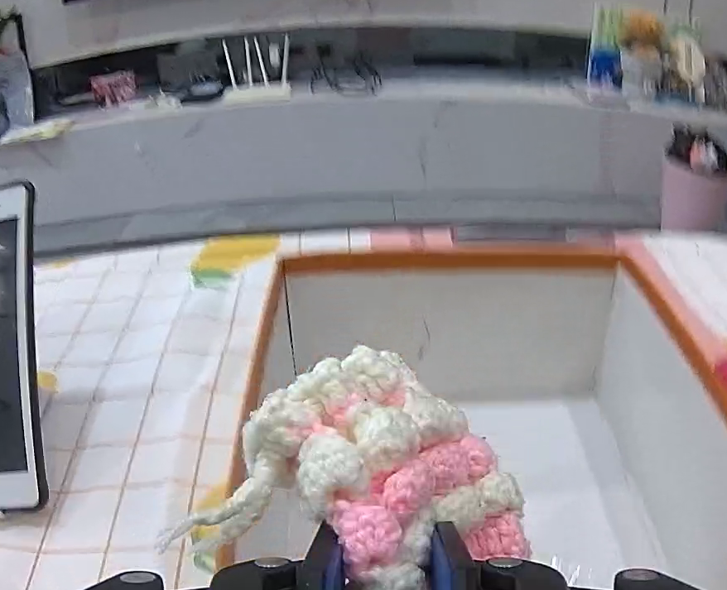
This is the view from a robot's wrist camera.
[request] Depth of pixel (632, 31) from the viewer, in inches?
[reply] Maybe 66.3 in.
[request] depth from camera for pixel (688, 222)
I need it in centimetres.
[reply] Looks like 145.0 cm.
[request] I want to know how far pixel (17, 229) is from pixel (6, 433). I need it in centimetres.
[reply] Around 12.5 cm.
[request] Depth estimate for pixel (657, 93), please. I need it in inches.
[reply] Somewhere near 67.0 in.
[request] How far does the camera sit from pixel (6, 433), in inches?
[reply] It's 12.5 in away.
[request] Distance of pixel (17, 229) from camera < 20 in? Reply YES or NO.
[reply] YES.
